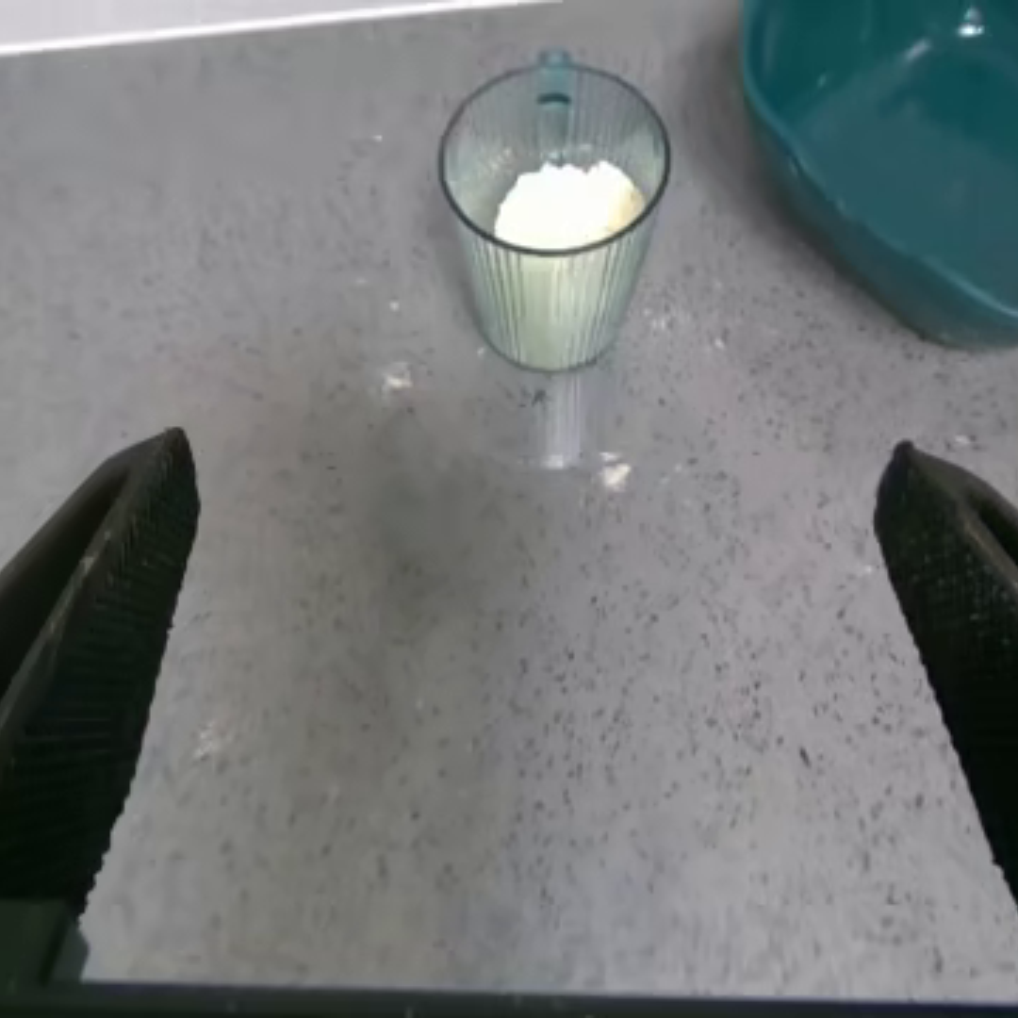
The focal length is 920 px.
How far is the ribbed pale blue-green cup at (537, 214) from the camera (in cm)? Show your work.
Physical size ≈ 11.4 cm
Endpoints: (494, 345), (586, 68)
Apparent size = √((586 − 494)² + (345 − 68)²) = 292 px
Distance = focal length × physical size / apparent size = 920 × 11.4 / 292 = 35.9 cm
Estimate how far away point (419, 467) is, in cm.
41.4
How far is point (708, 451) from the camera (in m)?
0.41
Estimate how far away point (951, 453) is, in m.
0.40
